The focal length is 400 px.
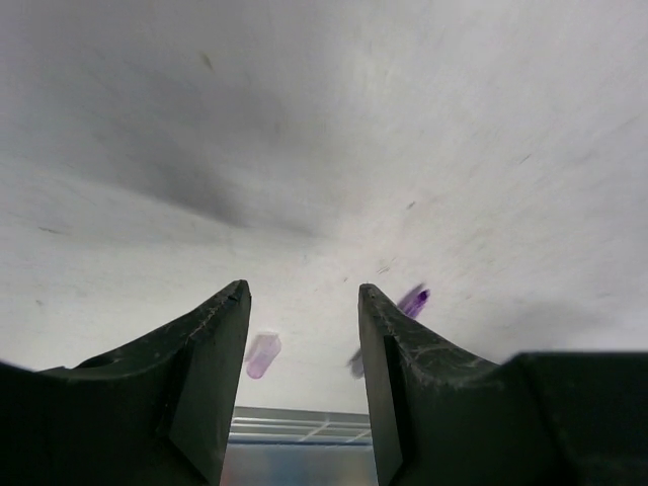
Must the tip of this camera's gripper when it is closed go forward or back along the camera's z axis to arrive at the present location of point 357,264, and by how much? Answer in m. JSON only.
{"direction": "forward", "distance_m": 0.041}

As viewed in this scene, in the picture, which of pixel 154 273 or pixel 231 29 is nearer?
pixel 231 29

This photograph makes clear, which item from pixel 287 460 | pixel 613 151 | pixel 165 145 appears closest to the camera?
pixel 165 145

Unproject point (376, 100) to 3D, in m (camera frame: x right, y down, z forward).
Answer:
(0.019, -0.046, 0.124)

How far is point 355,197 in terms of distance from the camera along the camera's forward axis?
156 mm

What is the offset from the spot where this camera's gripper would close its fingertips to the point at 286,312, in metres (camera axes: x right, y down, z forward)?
(-0.011, 0.019, 0.068)

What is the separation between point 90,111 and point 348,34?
0.08 metres

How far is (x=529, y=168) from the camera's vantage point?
0.505ft

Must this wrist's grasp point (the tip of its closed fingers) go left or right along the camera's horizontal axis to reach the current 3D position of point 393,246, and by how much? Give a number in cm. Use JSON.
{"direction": "right", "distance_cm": 4.1}

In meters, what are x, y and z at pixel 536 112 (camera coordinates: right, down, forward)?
(0.074, -0.045, 0.133)

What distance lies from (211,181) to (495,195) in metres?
0.11

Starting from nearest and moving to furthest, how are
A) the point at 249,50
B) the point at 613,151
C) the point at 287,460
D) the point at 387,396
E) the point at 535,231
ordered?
1. the point at 387,396
2. the point at 249,50
3. the point at 613,151
4. the point at 535,231
5. the point at 287,460

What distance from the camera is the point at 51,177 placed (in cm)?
13.2

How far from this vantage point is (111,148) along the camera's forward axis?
0.13m

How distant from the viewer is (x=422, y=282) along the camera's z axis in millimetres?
210

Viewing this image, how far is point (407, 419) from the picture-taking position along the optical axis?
0.07m

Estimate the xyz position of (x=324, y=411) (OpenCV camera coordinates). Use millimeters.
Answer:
(7, 152, 366)

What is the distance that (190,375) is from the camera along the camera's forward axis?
85 millimetres

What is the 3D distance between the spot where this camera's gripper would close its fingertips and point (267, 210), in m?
0.03

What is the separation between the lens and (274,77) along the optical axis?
114 millimetres

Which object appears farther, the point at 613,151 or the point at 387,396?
the point at 613,151

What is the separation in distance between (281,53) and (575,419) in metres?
0.11

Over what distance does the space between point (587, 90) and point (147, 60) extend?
136 mm

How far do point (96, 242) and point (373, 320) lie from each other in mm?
117

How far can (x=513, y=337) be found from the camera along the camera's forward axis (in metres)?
0.28

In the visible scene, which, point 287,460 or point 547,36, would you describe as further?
point 287,460

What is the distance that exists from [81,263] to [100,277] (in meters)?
0.01
